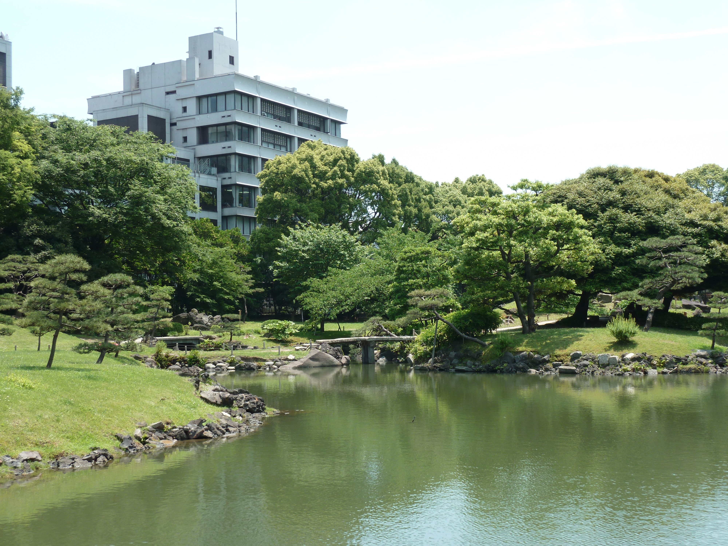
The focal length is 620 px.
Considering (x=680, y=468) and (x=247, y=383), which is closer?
(x=680, y=468)

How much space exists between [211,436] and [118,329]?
25.4 ft

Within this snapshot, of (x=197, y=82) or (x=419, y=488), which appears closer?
(x=419, y=488)

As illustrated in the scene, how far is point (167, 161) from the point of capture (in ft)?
208

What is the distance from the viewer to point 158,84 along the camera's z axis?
7112 centimetres

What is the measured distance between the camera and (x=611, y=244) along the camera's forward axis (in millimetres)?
38375

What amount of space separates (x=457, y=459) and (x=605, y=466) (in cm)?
322

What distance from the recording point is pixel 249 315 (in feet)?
192

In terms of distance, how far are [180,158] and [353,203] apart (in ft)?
69.3

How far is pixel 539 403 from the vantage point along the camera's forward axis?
22406 millimetres

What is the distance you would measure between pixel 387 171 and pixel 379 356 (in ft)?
78.7

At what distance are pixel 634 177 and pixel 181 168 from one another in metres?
31.2

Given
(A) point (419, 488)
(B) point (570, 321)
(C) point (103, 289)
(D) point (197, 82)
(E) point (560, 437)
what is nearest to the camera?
(A) point (419, 488)

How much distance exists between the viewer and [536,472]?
517 inches

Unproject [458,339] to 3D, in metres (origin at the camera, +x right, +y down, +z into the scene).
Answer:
(5.79, 4.05, 37.78)

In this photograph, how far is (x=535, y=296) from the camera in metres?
38.3

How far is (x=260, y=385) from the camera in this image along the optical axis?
28.6 metres

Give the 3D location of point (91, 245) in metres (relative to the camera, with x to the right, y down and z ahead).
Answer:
(-17.76, -1.78, 40.34)

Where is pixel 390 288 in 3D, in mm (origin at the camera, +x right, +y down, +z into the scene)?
(1872, 1106, 43500)

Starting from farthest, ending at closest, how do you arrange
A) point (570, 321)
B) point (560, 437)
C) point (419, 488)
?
1. point (570, 321)
2. point (560, 437)
3. point (419, 488)

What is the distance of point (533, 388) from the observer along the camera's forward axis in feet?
88.2

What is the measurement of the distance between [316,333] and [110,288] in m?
21.6

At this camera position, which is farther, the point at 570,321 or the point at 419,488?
the point at 570,321
